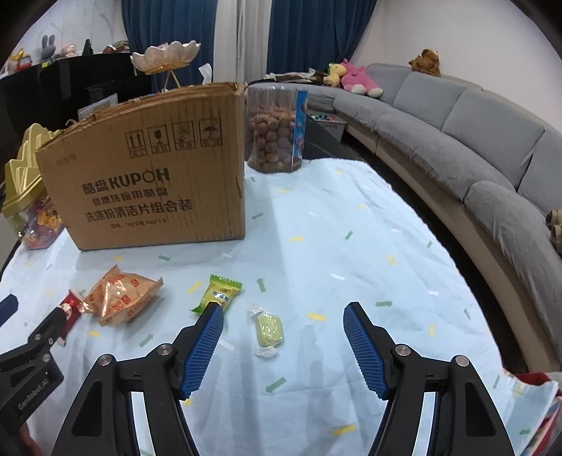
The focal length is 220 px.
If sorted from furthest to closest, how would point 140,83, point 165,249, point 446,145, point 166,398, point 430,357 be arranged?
point 140,83, point 446,145, point 165,249, point 430,357, point 166,398

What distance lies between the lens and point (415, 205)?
1.02 m

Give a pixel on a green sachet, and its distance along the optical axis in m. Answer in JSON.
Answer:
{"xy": [219, 294], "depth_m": 0.168}

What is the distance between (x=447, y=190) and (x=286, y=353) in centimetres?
83.7

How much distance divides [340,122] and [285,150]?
1.40 meters

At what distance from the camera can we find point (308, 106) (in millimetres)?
1649

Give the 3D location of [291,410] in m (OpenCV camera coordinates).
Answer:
(0.007, 0.120, 0.112)

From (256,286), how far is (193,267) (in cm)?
6.6

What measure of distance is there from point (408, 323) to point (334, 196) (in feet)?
0.65

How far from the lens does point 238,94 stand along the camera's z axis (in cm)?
14.2

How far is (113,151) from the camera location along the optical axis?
0.14m

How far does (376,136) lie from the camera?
3.755 feet

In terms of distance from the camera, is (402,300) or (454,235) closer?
(402,300)

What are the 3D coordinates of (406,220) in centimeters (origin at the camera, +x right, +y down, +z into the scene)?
(17.2, -1.3, 27.4)

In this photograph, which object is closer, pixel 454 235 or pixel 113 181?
pixel 113 181

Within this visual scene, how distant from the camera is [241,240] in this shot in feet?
0.78

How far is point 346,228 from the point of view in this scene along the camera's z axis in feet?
0.85

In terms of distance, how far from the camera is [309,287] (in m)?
0.19

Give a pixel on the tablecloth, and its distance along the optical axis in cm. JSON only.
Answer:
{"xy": [352, 220], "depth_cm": 26.9}
